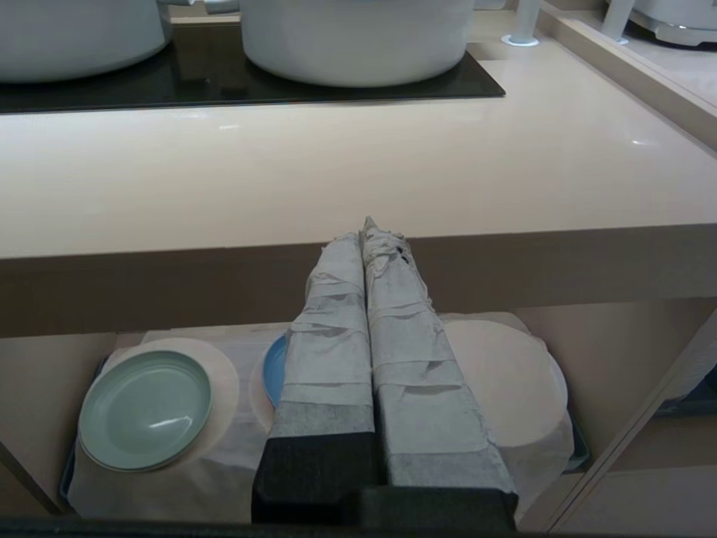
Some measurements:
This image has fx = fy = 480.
Okay, the spot at (196, 456) versus the spot at (184, 353): which one's closer to the camera?
the spot at (196, 456)
Please tell me the depth of the spot at (240, 182) as seen from the camera. A rough figure will do.
43 centimetres
Report the depth value at the mint green plate near (145, 410). A rough figure will do.
70 centimetres
